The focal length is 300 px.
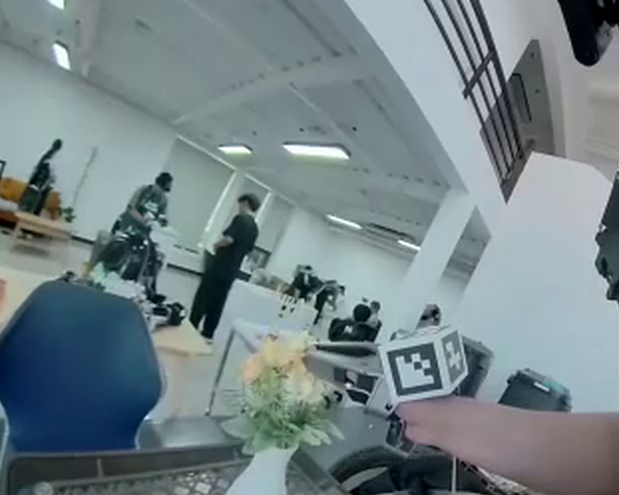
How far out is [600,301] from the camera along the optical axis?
6.700 ft

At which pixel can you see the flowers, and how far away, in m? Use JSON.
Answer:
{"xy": [281, 394], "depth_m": 0.363}

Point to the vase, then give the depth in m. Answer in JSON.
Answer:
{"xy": [257, 488], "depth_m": 0.351}

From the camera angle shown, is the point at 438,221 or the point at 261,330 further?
the point at 438,221

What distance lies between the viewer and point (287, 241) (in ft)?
28.572

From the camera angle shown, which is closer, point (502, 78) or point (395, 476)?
point (395, 476)

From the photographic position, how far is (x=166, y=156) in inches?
245.55

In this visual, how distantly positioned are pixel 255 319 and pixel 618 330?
4.944 metres

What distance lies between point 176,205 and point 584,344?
282.25 inches

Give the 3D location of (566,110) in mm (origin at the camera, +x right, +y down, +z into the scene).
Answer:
(3533, -2427, 3564)

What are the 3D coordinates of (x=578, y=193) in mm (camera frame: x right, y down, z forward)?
(2923, -865, 2669)

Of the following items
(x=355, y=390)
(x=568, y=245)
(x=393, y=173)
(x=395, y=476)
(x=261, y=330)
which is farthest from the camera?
(x=393, y=173)

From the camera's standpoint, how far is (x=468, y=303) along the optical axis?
9.952ft

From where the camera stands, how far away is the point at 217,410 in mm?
2160

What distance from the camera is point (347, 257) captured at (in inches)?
289.82

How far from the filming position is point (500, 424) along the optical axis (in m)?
0.232

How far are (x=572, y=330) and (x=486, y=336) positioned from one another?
3.014ft

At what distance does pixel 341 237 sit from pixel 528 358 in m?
5.761

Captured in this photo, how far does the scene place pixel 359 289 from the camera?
6.748m
